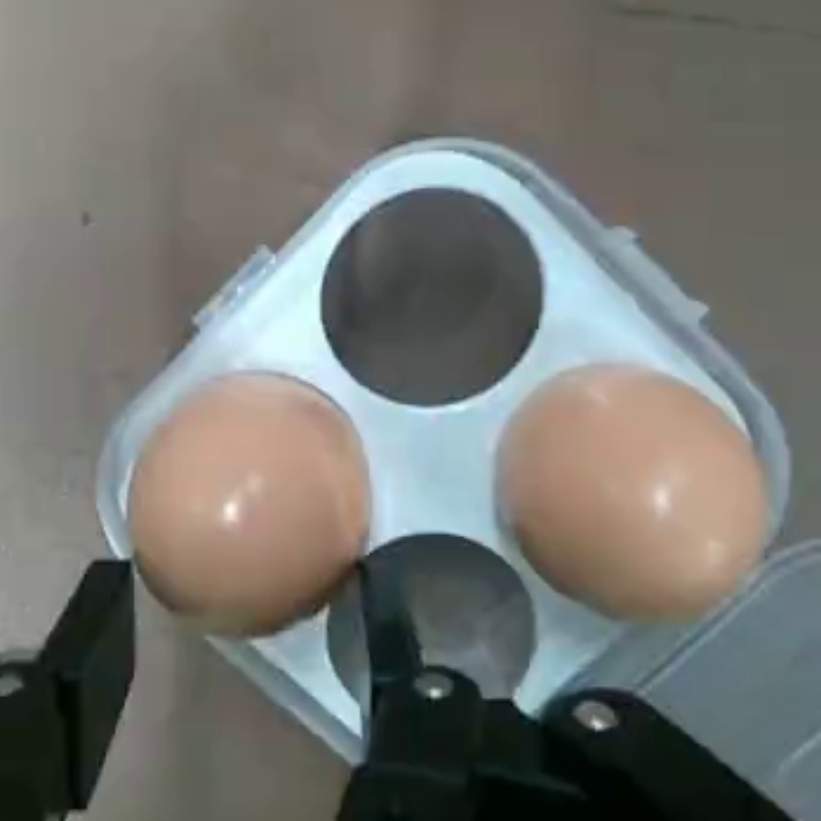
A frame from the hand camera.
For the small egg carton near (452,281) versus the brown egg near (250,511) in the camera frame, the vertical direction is up.
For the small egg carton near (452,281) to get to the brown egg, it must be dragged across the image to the left.
